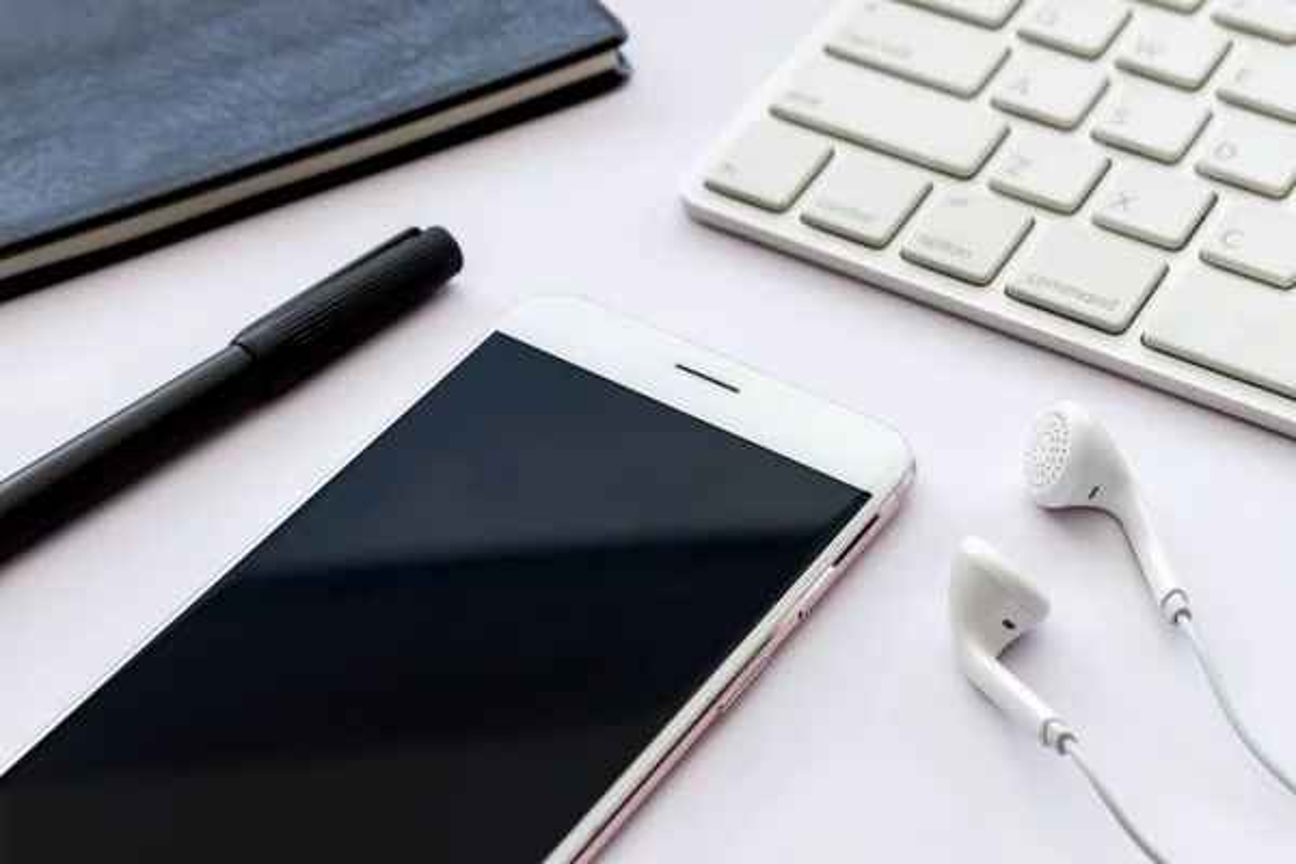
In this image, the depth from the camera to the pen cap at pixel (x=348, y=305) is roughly 401 mm.
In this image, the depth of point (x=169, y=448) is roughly 386 mm.
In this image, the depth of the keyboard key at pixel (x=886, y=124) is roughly 418 mm.
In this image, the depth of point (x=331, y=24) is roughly 446 mm.
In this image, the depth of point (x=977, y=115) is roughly 418 mm.
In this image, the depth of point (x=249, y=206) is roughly 425 mm.
